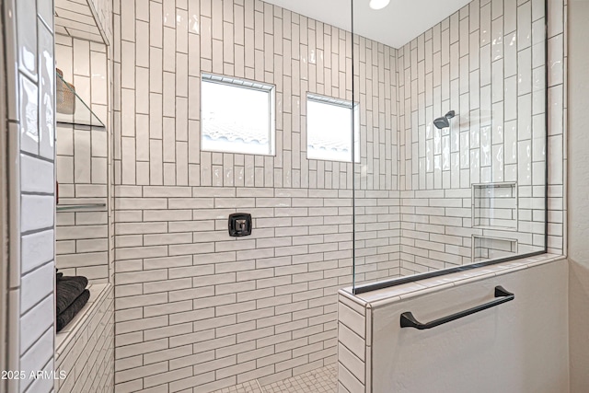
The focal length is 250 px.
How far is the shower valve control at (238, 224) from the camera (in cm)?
173.4
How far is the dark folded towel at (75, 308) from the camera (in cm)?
99.8
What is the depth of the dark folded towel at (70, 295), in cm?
104.2
